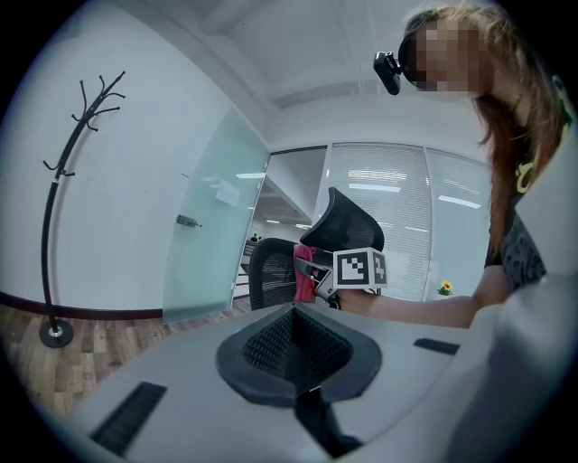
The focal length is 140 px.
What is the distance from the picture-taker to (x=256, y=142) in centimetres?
165.8

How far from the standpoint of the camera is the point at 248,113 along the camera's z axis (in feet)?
4.991

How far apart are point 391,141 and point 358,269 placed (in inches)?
70.13

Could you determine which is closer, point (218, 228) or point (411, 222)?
point (411, 222)

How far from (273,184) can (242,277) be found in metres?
1.532

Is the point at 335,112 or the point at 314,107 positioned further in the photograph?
the point at 314,107

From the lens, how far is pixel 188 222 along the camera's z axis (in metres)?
1.074

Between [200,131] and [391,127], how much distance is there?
212.4 cm

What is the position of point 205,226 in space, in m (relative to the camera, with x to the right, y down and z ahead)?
(-0.865, -0.071, 1.246)

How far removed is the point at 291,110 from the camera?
6.434 ft

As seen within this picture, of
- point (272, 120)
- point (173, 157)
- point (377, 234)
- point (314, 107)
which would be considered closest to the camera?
point (377, 234)

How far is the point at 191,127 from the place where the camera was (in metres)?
0.921

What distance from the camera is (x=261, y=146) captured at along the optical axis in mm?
1746

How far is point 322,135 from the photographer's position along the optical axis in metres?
1.555

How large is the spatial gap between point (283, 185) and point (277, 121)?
55.03 inches

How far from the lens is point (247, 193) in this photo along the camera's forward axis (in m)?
1.678

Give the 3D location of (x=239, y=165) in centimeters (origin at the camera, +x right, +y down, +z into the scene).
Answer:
(-62.1, -83.2, 149.4)

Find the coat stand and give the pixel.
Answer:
(56, 178)
